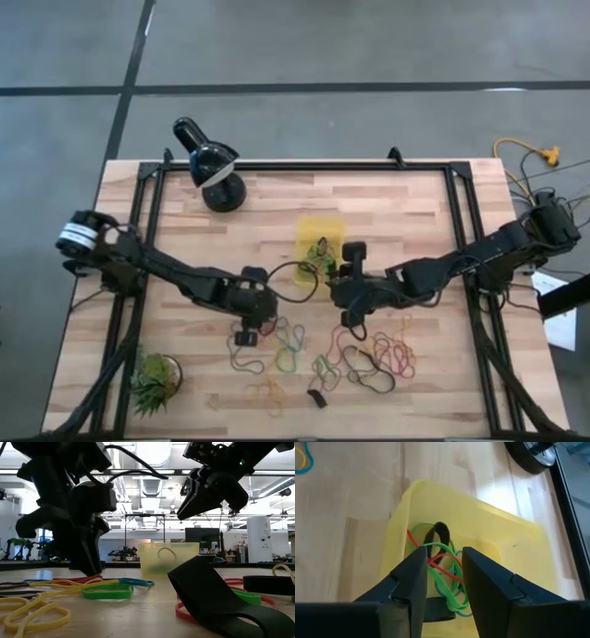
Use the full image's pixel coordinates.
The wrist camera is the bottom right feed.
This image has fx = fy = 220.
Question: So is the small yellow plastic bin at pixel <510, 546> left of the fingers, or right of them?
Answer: Right.

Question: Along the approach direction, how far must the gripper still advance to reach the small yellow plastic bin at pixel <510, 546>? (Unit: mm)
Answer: Around 166mm.

